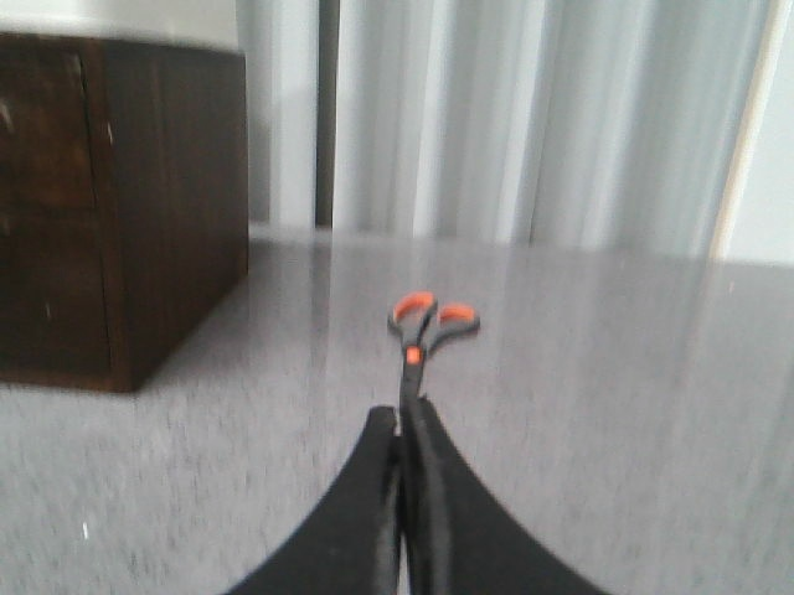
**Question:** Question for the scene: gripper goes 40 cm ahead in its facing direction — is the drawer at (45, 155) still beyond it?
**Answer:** no

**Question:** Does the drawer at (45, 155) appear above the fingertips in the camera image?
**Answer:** Yes.

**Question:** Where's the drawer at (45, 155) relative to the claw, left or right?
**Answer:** The drawer at (45, 155)? left.

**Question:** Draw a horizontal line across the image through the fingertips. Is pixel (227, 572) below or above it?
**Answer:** Pixel (227, 572) appears below the fingertips in the image.

